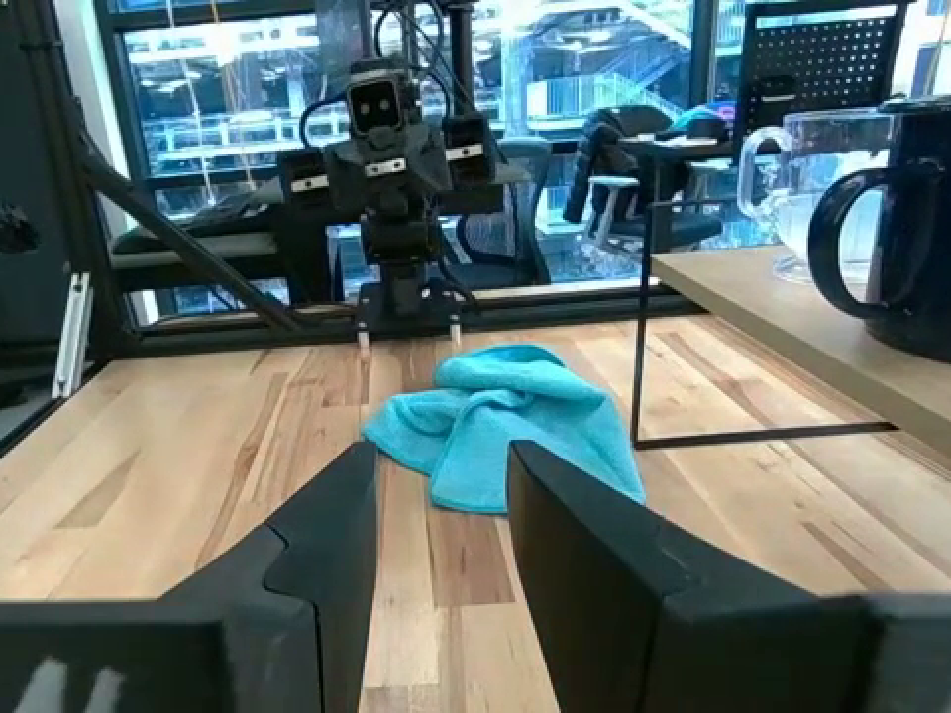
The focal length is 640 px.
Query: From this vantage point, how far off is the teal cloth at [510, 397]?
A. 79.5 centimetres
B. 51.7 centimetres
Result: B.
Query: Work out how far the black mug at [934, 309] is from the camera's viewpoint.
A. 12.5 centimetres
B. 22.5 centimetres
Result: B.
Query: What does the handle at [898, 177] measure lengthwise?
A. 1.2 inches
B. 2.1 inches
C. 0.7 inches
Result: B.
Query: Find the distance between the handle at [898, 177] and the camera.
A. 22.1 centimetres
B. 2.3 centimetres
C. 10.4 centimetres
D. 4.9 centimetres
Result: A.
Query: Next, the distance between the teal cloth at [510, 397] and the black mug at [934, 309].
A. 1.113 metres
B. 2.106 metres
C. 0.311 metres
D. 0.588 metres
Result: C.
